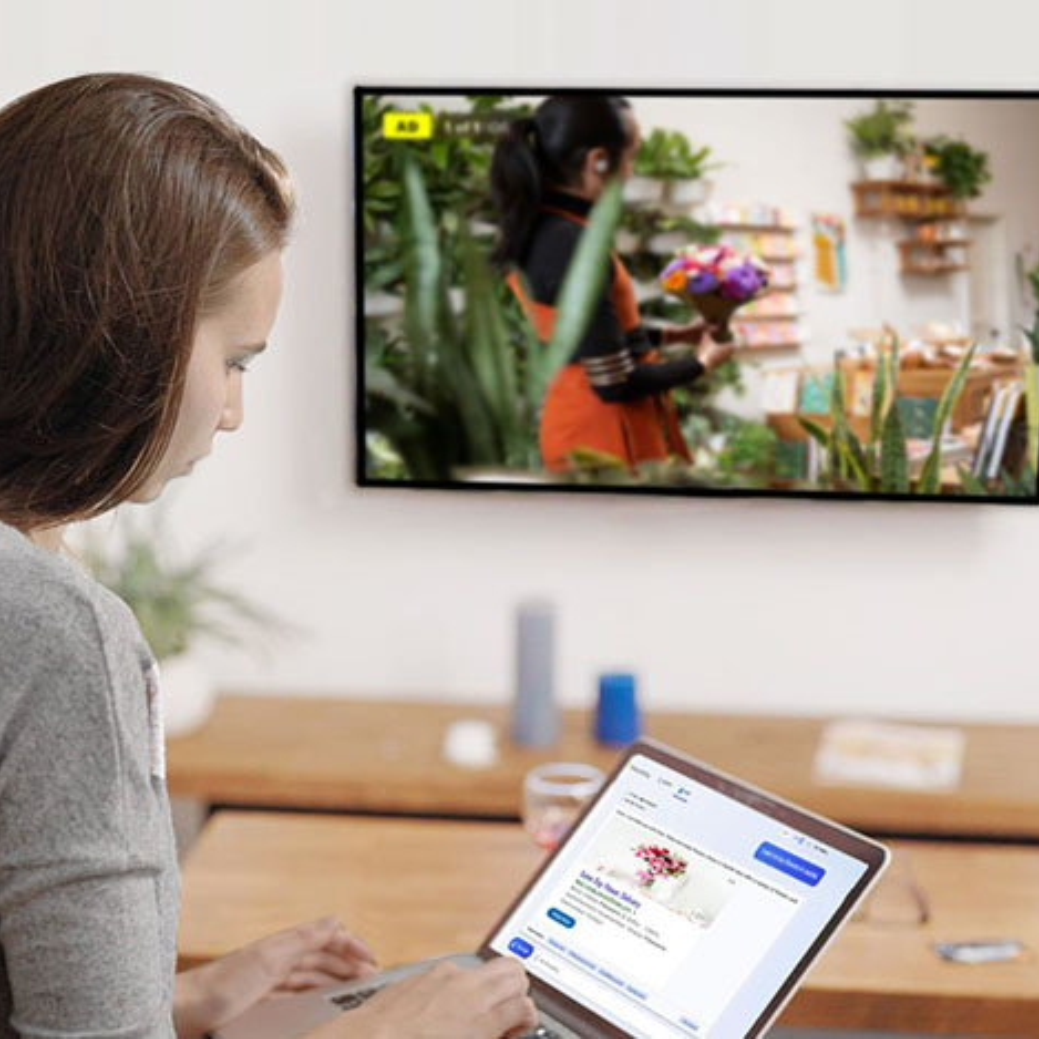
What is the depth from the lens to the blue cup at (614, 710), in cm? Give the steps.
Opposite edges: (616, 671), (616, 749)
True size parallel to the image plane ~ 14.3 cm
Size in the image = 749 - 671 = 78 px
Focal length ~ 1600 px
Depth = focal length * true size / size in the image = 1600 * 14.3 / 78 = 293.3 cm
